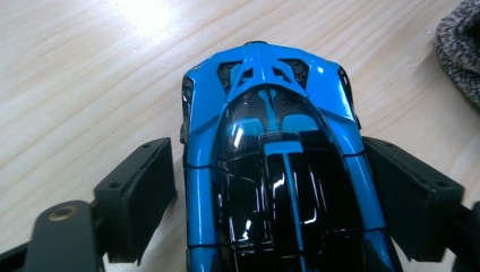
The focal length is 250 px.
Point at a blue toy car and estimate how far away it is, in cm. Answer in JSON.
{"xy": [284, 211], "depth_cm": 6.0}
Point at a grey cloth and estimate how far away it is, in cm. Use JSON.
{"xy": [457, 42], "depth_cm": 11.5}
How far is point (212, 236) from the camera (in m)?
0.067
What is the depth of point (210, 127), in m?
0.089
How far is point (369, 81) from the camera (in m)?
0.128
